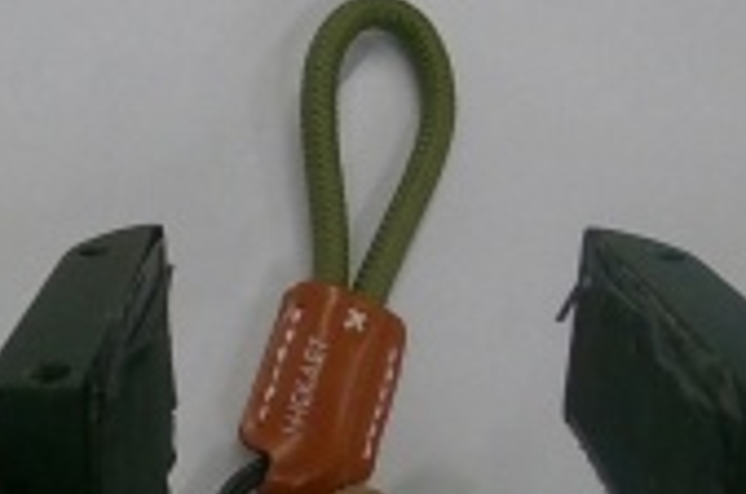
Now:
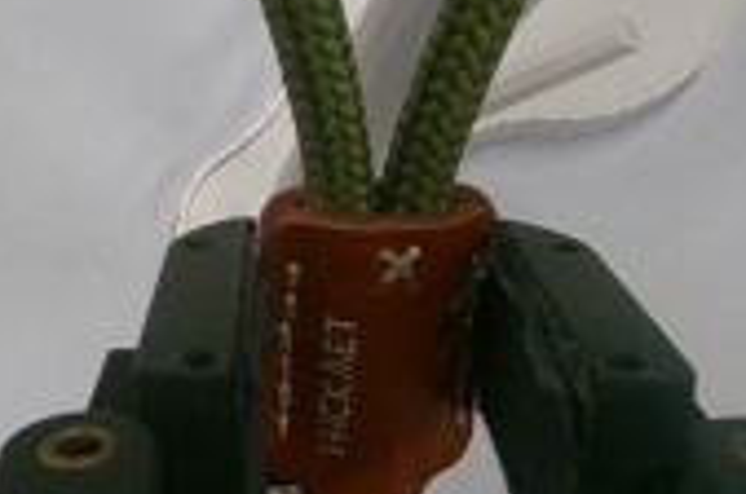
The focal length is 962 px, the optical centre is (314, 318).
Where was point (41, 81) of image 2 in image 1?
out of view
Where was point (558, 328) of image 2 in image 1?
on the gripper
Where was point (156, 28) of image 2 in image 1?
out of view
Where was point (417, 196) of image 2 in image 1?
moved
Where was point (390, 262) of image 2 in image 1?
moved
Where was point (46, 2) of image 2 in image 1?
out of view
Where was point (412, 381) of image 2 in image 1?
moved
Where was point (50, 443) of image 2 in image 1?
on the gripper
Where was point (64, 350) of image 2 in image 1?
out of view
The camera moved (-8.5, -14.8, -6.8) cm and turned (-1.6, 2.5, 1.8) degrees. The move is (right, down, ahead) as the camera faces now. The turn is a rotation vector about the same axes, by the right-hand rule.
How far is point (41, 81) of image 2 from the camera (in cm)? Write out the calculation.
Match in image 1: out of view, so can't triangulate
Depth ≈ 26.2 cm
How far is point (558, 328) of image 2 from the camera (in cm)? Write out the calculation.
Match in image 1: it moves with the camera, so can't triangulate
Depth ≈ 8.9 cm
